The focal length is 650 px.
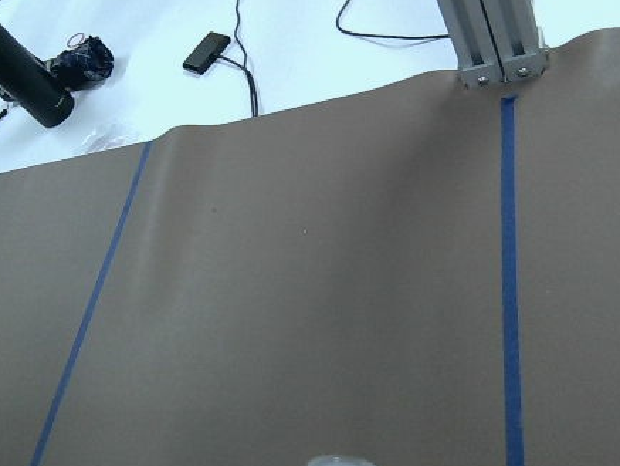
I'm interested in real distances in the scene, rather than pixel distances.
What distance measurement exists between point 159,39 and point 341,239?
27.17 inches

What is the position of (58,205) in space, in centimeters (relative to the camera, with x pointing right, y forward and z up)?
(-29.6, 76.1, 3.3)

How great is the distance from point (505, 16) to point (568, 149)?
0.112 metres

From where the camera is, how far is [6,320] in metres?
0.686

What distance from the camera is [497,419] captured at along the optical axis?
41.5cm

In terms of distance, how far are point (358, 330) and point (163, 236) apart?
0.813 feet

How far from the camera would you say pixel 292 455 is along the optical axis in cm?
46.1

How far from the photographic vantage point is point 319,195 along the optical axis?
23.04 inches

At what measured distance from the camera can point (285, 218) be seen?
0.589 m

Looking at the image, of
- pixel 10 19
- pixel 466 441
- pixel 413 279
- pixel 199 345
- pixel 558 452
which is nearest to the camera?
pixel 558 452

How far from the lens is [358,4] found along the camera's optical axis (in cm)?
89.8

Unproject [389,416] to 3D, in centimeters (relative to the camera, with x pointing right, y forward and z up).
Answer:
(5.4, 44.7, -12.5)

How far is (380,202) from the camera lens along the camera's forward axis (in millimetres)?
550

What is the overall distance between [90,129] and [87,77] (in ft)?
0.384

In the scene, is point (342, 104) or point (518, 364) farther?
point (342, 104)

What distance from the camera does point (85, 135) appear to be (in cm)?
102.3

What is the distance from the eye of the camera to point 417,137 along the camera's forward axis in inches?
22.48

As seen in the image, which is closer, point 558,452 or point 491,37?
point 558,452

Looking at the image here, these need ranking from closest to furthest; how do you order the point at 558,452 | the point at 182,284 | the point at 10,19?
the point at 558,452 < the point at 182,284 < the point at 10,19

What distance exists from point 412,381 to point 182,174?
13.89 inches

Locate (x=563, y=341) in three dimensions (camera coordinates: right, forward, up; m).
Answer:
(0.162, 0.424, -0.069)

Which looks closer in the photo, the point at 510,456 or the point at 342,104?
the point at 510,456

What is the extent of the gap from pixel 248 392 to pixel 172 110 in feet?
1.855
